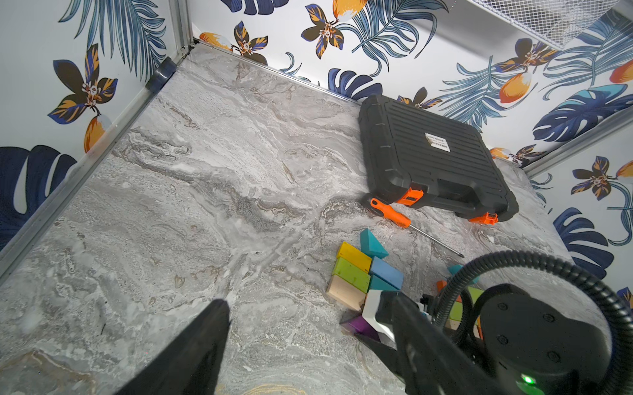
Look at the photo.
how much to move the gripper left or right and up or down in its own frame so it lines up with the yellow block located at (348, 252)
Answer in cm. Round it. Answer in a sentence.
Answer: The in-plane displacement from the gripper axis to the yellow block located at (348, 252) amounts to 6 centimetres right and 19 centimetres down.
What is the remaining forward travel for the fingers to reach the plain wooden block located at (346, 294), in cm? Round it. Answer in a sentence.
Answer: Counting only the direction the gripper points, the plain wooden block located at (346, 294) is ahead of the jaw tips by 18 centimetres.
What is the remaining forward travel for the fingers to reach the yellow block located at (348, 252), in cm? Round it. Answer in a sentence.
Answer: Counting only the direction the gripper points, the yellow block located at (348, 252) is ahead of the jaw tips by 24 centimetres.
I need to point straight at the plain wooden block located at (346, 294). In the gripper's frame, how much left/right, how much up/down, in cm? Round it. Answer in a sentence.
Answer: The sideways and vertical offset from the gripper's axis to the plain wooden block located at (346, 294) is 5 centimetres right and 21 centimetres down.
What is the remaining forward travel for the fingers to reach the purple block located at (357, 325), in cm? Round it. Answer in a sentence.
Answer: Counting only the direction the gripper points, the purple block located at (357, 325) is ahead of the jaw tips by 15 centimetres.
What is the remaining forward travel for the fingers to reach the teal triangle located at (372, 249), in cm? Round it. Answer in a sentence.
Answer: Counting only the direction the gripper points, the teal triangle located at (372, 249) is ahead of the jaw tips by 25 centimetres.
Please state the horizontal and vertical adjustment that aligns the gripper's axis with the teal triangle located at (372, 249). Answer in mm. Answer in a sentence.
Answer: In the end effector's frame, pointing the fingers straight at the teal triangle located at (372, 249) calls for a shift of 110 millimetres right and 185 millimetres down.
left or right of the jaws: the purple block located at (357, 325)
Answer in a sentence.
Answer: With respect to the fingers, the purple block located at (357, 325) is located on the right.
